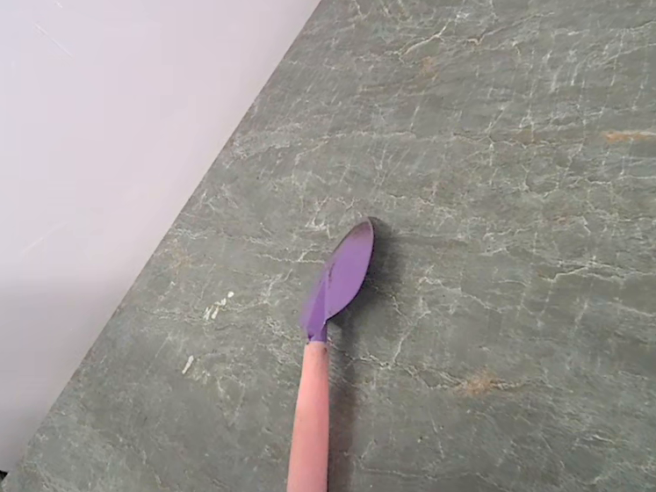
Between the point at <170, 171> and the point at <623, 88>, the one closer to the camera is the point at <623, 88>.
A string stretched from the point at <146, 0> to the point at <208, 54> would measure 0.080 m.
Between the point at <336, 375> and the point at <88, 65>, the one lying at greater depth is the point at <88, 65>.
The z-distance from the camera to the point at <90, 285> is 0.631 m.
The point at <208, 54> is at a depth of 0.652 m.
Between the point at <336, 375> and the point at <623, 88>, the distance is 0.252 m.
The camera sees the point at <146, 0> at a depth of 0.606 m.
